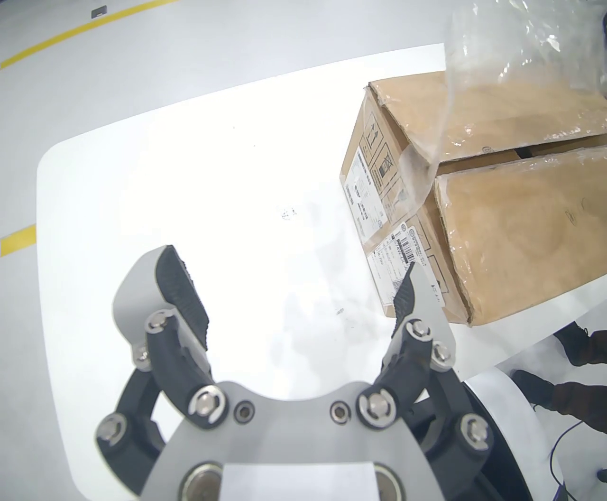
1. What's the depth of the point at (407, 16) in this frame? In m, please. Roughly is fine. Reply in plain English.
From the lens, the point at (407, 16) is about 1.36 m away.
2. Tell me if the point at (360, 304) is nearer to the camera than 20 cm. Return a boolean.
false
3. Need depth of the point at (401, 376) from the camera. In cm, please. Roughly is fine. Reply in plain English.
The distance between the lens and the point at (401, 376) is 7 cm.
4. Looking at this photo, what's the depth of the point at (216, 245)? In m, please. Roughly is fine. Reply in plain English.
In this image, the depth of the point at (216, 245) is roughly 0.35 m.
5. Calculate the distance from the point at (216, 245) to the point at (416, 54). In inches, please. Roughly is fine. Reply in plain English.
distance from the point at (216, 245) to the point at (416, 54) is roughly 22 in
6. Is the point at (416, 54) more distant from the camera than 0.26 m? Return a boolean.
true
